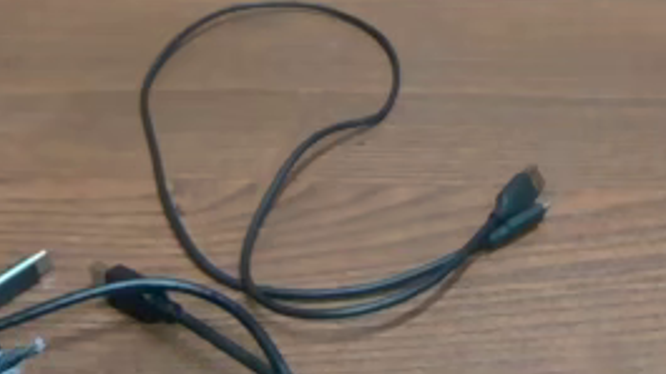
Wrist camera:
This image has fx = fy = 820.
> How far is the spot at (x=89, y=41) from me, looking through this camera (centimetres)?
53.2
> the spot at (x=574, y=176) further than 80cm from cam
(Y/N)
N.
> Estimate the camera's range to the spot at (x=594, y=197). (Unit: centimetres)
39.6
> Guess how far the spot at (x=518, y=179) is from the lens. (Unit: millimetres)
386
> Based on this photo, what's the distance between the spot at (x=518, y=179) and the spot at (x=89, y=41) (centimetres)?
29.8
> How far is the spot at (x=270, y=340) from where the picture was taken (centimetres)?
31.5
